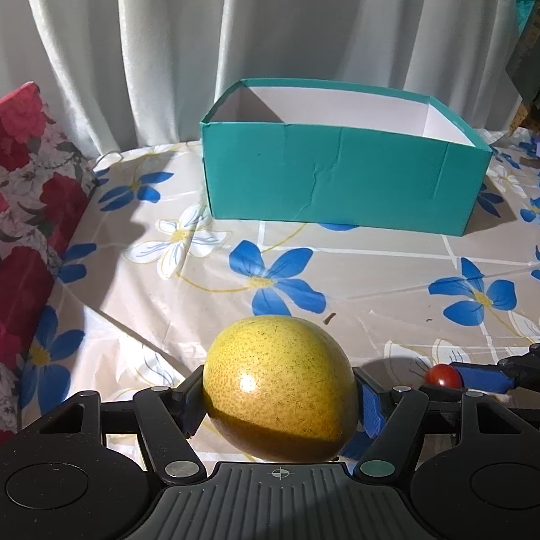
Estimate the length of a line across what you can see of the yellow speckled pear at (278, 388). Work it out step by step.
Real span ≈ 5.5 cm
Opposite edges: (203, 386), (357, 391)
Span in the image = sqrt((357 - 203)^2 + (391 - 386)^2) = 154 px
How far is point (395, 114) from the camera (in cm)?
41.9
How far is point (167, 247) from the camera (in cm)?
31.6
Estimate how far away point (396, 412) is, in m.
0.083
